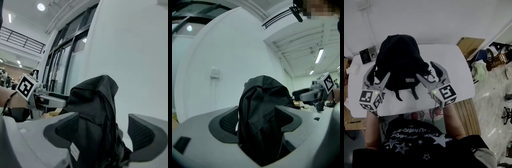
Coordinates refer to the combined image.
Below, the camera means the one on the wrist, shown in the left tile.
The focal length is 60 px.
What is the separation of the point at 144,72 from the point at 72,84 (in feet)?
4.60

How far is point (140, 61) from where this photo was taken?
1.352ft

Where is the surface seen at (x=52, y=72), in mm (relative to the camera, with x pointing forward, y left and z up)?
(2329, 1124, 390)

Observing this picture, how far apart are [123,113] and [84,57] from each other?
809 mm

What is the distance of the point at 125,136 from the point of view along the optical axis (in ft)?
1.24

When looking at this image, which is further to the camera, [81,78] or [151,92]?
[81,78]

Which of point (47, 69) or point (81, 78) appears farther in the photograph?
point (47, 69)

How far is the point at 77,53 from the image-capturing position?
5.503 feet

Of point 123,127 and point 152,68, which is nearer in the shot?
point 152,68

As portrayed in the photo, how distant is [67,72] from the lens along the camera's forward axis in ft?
5.74

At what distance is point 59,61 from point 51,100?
7.791 feet

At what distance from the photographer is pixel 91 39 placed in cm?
87.5

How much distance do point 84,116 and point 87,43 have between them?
3.264 ft

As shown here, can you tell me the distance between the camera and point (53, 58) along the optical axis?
2898mm

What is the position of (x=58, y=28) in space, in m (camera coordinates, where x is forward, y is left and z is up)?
(3.474, 1.801, 3.459)

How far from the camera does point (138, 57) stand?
0.43 metres

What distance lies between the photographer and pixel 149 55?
356 mm
